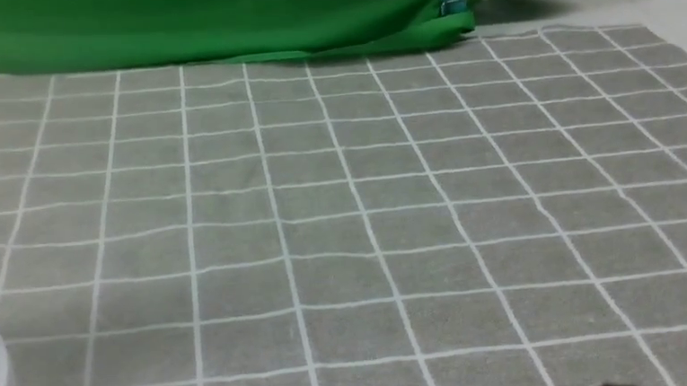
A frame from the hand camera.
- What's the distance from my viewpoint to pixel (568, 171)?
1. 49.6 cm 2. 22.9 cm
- 1
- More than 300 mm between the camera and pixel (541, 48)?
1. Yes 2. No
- 1
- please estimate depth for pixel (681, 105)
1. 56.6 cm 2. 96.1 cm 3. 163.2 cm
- 1
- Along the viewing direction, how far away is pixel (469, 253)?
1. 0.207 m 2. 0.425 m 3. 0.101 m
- 2
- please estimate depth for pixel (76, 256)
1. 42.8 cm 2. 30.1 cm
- 1
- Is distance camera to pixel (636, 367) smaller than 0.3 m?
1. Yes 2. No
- 2
